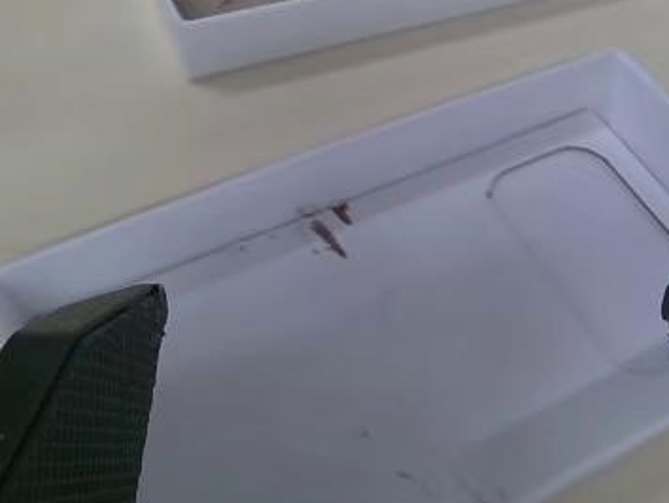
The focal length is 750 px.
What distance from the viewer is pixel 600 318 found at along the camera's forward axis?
7.41 inches

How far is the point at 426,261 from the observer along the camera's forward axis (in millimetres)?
197

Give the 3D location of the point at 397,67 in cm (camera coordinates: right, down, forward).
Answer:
(2.0, -5.8, 23.5)

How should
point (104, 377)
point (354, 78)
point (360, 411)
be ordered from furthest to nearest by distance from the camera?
point (354, 78) → point (360, 411) → point (104, 377)

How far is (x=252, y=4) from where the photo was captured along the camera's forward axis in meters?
0.247

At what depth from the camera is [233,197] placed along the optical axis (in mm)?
200

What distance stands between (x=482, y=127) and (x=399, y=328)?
71 millimetres

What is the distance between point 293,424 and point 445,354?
0.041 metres

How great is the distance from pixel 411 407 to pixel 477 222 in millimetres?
59

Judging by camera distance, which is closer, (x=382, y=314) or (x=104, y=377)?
(x=104, y=377)

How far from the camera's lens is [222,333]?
0.597 ft

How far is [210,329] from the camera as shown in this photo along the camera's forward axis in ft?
0.597

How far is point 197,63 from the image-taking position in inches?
8.94

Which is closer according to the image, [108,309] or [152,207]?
[108,309]

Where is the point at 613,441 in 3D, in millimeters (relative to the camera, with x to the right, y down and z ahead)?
(64, 44, 169)

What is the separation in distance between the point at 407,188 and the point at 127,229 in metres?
0.076

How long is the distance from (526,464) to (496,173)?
85 millimetres

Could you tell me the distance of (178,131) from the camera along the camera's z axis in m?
0.217

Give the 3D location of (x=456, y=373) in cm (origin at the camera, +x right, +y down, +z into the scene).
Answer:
(2.9, 2.9, 17.8)

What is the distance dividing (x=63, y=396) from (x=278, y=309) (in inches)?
4.62

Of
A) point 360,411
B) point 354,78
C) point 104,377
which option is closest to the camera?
point 104,377

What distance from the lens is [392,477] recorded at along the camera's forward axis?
16.0cm

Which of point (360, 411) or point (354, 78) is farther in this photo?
point (354, 78)
